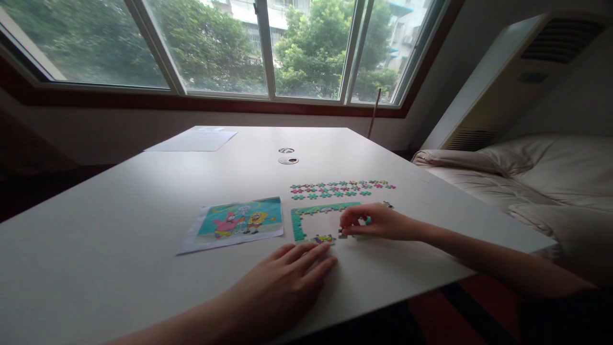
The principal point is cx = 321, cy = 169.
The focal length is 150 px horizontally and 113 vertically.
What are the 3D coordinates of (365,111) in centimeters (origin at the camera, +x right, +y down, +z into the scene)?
(49.4, -87.0, 166.4)

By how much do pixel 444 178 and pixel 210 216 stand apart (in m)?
1.465

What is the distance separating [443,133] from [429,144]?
0.210 metres

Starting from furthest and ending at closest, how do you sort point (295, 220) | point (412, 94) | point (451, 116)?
point (412, 94)
point (451, 116)
point (295, 220)

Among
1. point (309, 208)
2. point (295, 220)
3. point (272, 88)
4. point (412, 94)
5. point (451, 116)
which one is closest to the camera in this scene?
point (295, 220)

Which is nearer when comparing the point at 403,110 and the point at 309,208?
the point at 309,208

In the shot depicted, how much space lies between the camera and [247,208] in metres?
0.295

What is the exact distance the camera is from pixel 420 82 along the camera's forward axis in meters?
1.644

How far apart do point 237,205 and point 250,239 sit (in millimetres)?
100

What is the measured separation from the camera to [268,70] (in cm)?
119.2

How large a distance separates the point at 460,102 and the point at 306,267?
6.838 feet

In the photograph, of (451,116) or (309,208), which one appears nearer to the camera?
(309,208)

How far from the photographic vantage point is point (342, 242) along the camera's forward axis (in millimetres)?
242

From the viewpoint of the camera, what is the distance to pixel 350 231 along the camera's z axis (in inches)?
9.13

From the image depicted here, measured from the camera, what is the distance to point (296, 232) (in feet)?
0.834

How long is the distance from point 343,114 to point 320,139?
98.2 cm

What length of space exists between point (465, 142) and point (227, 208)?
2118 mm

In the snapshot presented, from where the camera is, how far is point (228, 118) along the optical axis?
153.4 cm

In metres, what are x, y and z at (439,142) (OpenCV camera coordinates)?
(1.268, -0.389, 1.591)

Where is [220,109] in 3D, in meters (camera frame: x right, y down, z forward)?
(-1.022, -0.800, 1.485)

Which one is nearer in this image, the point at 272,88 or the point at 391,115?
the point at 272,88

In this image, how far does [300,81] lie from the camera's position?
7864mm

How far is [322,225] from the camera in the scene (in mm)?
271
